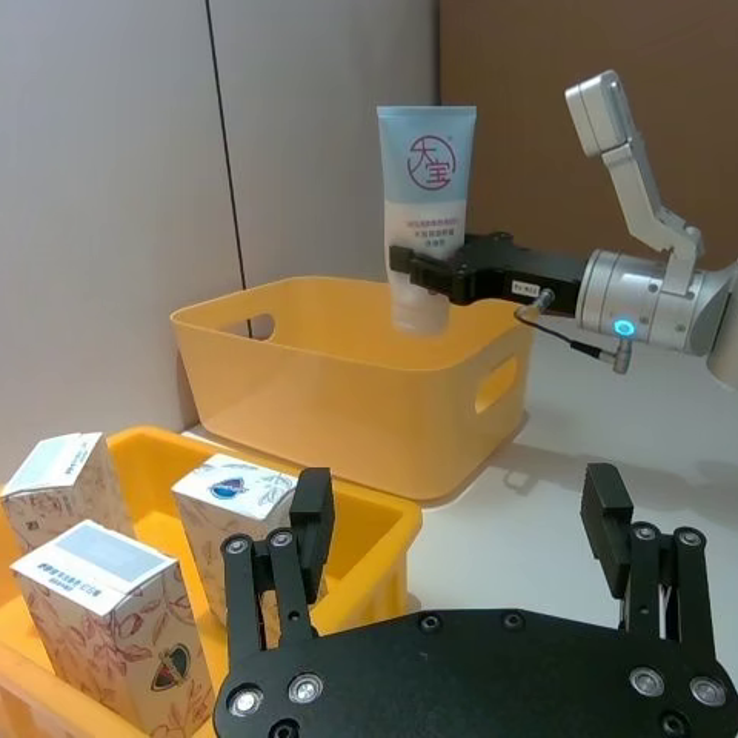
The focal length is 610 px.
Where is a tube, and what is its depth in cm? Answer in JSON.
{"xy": [428, 142], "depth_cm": 41.7}
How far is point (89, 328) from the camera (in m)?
0.49
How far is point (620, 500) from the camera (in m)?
0.17
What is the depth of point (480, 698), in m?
0.12
